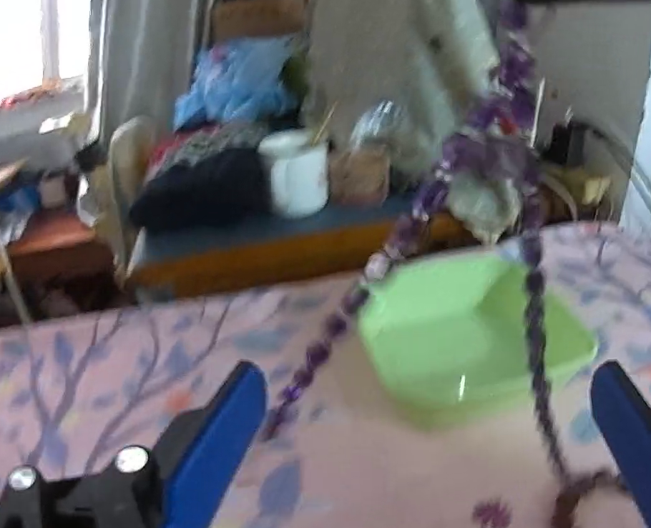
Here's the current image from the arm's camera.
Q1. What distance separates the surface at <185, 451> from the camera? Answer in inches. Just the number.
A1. 3

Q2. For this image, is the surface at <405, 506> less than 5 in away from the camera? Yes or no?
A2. no

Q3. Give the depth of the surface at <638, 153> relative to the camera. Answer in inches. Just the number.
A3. 20

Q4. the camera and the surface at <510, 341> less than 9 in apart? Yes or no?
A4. no

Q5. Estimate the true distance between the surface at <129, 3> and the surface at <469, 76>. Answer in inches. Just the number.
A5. 55

